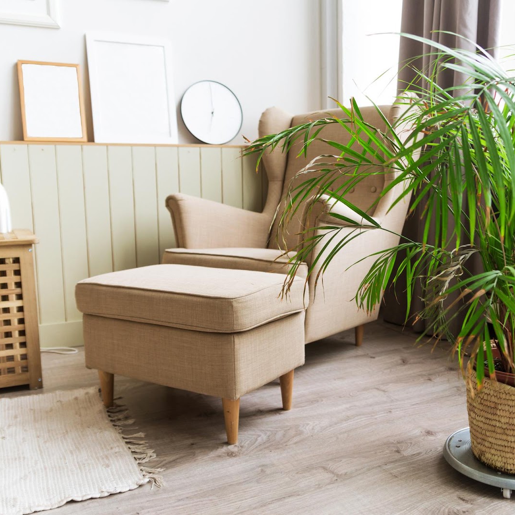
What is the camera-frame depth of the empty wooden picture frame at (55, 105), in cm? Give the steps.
Edge pixels: (52, 62), (52, 141)
Physical size across the view ≈ 32.6 cm
Apparent size = 141 - 62 = 79 px
Focal length ≈ 570 px
Distance from the camera = focal length * physical size / apparent size = 570 * 32.6 / 79 = 235.2 cm
